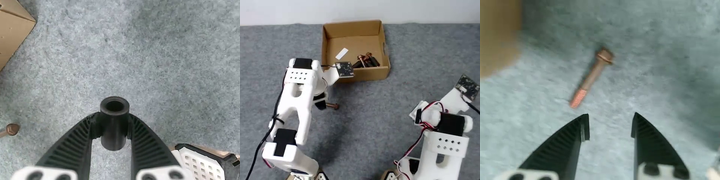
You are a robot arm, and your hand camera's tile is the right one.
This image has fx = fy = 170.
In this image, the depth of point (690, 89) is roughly 18.5 cm.
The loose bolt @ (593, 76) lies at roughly 18.2 cm from the camera.
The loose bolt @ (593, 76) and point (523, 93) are 8.2 cm apart.
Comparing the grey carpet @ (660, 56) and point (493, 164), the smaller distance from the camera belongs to the grey carpet @ (660, 56).
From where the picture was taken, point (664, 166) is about 7.8 cm away.
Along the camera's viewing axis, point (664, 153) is 8.9 cm out.
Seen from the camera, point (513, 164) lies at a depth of 23.3 cm.
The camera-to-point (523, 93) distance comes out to 19.2 cm.
